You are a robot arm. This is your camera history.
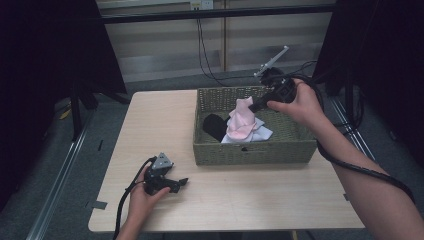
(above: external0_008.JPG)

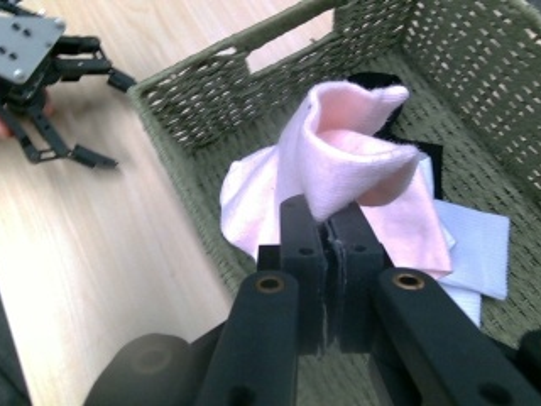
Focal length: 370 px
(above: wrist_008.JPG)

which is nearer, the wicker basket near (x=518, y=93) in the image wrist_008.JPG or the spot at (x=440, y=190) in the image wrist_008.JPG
The wicker basket near (x=518, y=93) in the image wrist_008.JPG
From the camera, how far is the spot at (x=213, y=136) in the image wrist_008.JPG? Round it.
35 cm
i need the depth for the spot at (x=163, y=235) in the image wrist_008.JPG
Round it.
35 cm
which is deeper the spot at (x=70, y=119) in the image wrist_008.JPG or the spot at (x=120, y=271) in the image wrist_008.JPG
The spot at (x=70, y=119) in the image wrist_008.JPG
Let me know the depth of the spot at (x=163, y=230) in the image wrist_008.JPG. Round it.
35 cm
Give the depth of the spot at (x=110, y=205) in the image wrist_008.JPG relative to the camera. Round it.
36 cm
